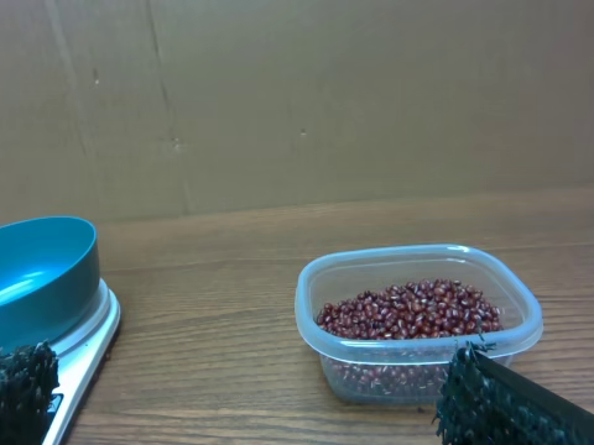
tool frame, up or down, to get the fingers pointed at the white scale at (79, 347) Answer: down
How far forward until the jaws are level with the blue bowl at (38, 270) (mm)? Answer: roughly 295 mm
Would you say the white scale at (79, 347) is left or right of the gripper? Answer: left
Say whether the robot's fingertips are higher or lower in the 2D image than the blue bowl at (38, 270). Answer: lower
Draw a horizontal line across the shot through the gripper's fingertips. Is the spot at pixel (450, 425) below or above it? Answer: below
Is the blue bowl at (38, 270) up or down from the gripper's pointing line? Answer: down
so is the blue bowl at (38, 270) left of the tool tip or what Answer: yep
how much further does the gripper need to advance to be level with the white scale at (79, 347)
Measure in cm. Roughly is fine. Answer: roughly 20 cm
